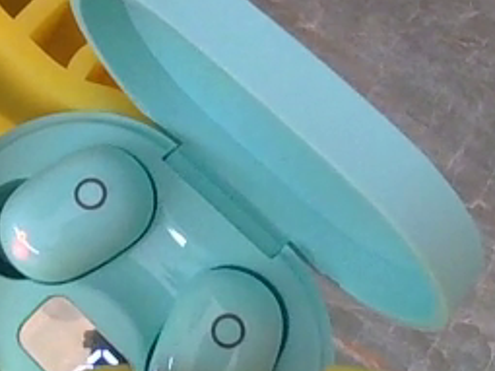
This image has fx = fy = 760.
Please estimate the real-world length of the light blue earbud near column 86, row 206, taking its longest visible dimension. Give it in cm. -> about 2.1 centimetres
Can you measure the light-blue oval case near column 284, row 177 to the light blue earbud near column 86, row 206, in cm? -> about 2.9 centimetres
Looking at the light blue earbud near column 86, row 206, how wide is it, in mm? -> about 15 millimetres
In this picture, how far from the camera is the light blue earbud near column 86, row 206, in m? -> about 0.099 metres
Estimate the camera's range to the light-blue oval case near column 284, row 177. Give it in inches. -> about 4.3 inches
